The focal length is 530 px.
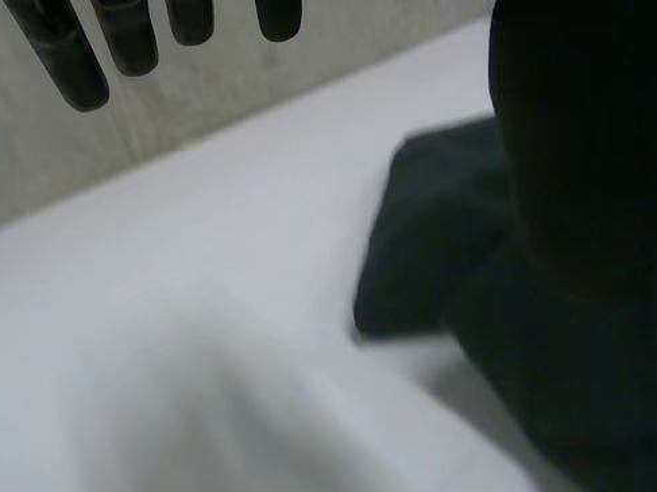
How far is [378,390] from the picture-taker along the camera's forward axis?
0.811 ft

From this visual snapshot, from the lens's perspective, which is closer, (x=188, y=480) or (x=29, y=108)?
(x=188, y=480)

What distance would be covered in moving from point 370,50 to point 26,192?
20.32 inches

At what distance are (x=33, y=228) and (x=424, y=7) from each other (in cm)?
65.3

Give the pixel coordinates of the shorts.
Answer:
(439, 241)

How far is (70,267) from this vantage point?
435mm

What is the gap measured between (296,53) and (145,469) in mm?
605

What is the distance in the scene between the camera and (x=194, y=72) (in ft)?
2.103

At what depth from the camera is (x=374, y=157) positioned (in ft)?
1.597

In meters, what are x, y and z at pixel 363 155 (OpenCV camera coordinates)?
(0.032, -0.085, 0.496)

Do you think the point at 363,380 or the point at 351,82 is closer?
the point at 363,380

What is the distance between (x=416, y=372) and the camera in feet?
0.825

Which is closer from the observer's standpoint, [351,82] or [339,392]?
[339,392]

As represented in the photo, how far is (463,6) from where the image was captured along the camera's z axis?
0.875m

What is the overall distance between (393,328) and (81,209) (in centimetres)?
41.8

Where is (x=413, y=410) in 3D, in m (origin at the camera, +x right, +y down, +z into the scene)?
(0.036, 0.070, 0.234)

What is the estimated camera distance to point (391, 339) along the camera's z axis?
27.4 centimetres

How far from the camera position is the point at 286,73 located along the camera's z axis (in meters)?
0.718
